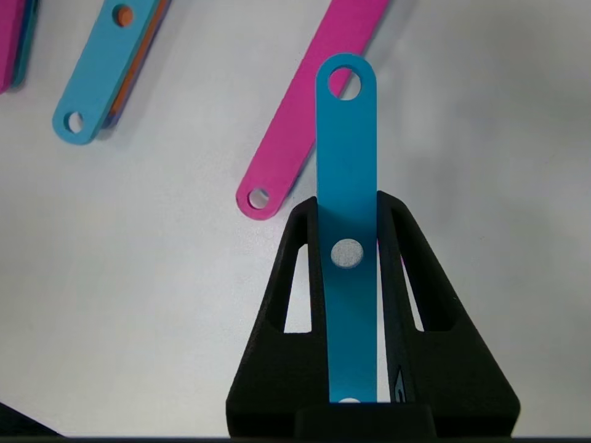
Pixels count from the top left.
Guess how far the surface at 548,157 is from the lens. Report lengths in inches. 6.5 in
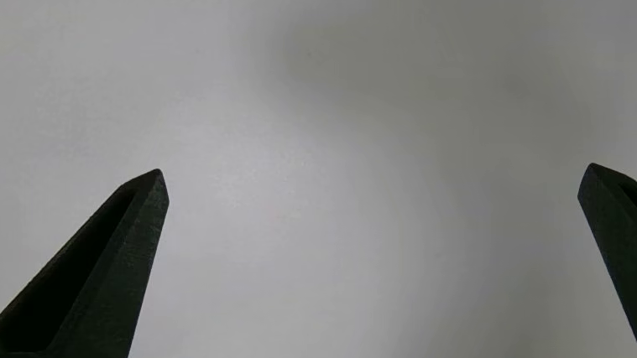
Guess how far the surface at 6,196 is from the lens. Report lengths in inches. 10.3 in
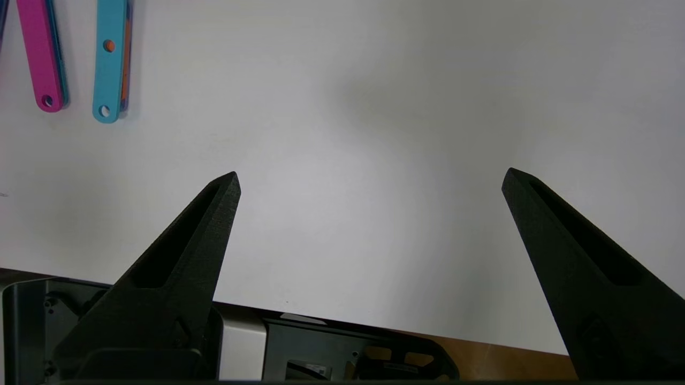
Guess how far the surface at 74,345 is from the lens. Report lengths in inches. 2.5 in
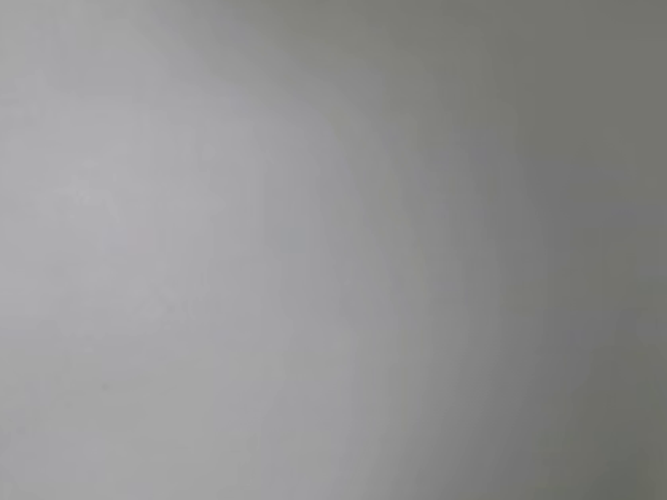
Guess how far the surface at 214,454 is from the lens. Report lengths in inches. 12.0 in
